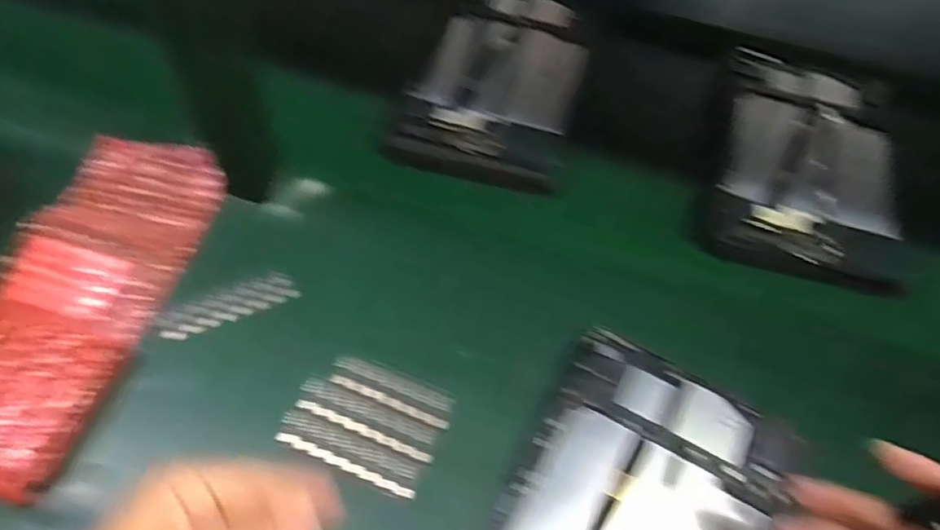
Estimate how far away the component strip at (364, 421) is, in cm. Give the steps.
Opposite edges: (306, 382), (436, 441)
Actual size ~ 9.6 cm
Size in the image = sqrt((436 - 306)**2 + (441 - 382)**2) = 143 px
Focal length ~ 630 px
Distance from the camera = focal length * actual size / size in the image = 630 * 9.6 / 143 = 42.3 cm
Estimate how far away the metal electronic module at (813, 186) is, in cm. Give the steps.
Opposite edges: (695, 222), (905, 270)
Actual size ~ 18.7 cm
Size in the image = sqrt((905 - 695)**2 + (270 - 222)**2) = 215 px
Distance from the camera = focal length * actual size / size in the image = 630 * 18.7 / 215 = 54.8 cm
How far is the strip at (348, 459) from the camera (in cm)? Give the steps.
Opposite edges: (281, 420), (415, 483)
Actual size ~ 9.6 cm
Size in the image = sqrt((415 - 281)**2 + (483 - 420)**2) = 148 px
Distance from the camera = focal length * actual size / size in the image = 630 * 9.6 / 148 = 40.9 cm
